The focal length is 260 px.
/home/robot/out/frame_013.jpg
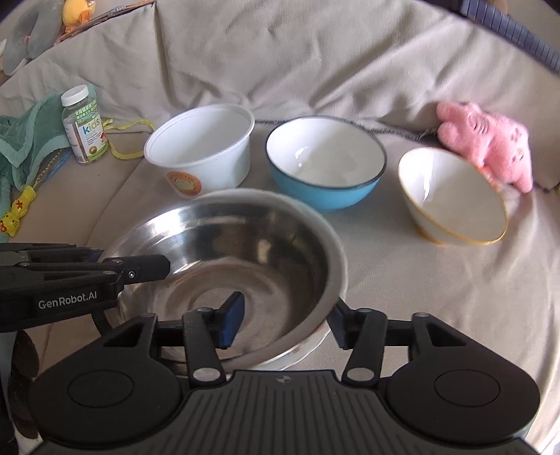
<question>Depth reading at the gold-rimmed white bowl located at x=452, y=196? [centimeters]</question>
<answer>29.8 centimetres</answer>
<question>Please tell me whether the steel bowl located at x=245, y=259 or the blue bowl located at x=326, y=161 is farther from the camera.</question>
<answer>the blue bowl</answer>
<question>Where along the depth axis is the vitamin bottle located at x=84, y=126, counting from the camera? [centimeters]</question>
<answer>34.8 centimetres</answer>
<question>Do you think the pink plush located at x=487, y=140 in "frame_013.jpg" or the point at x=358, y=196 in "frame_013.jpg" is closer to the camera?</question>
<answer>the point at x=358, y=196 in "frame_013.jpg"</answer>
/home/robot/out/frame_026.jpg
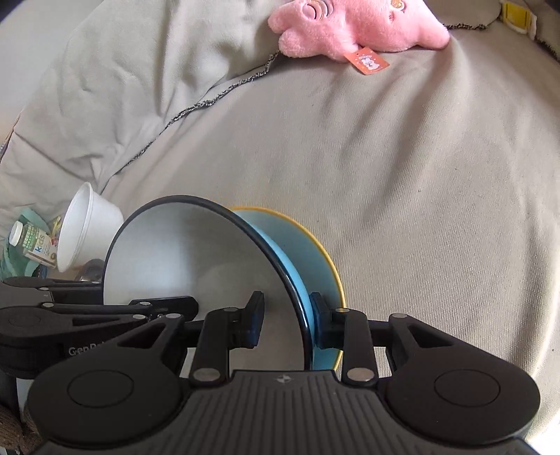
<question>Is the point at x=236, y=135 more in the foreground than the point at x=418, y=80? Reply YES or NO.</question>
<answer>NO</answer>
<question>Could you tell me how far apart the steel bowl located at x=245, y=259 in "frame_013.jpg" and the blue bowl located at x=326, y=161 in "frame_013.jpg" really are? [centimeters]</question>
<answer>19.8 centimetres</answer>
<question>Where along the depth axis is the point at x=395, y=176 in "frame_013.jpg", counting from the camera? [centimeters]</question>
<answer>35.1 centimetres</answer>
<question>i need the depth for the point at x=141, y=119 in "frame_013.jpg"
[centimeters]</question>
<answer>50.7 centimetres</answer>
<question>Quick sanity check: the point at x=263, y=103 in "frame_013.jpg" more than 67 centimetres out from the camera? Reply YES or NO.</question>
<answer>NO</answer>
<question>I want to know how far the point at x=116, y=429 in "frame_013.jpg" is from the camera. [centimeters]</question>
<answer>3.3 centimetres</answer>
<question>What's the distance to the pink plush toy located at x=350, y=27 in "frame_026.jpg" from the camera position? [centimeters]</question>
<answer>24.7 centimetres</answer>
